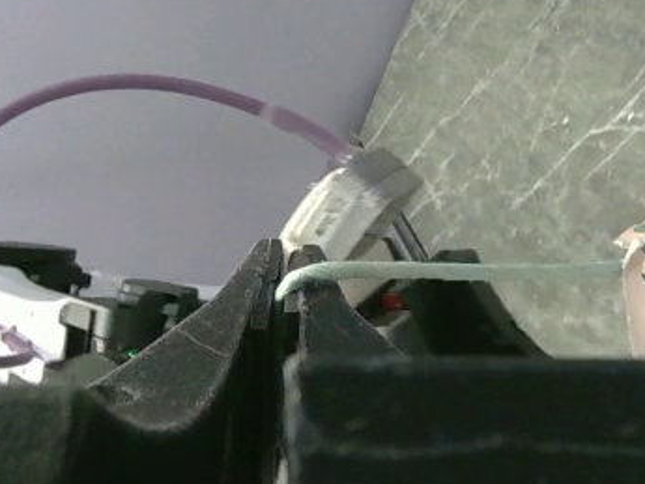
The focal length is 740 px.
the surface at column 283, row 28 / the surface at column 167, row 228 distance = 31 centimeters.
range to the surface at column 96, row 159 = 88 centimeters.
the surface at column 283, row 28 camera distance = 84 centimeters.
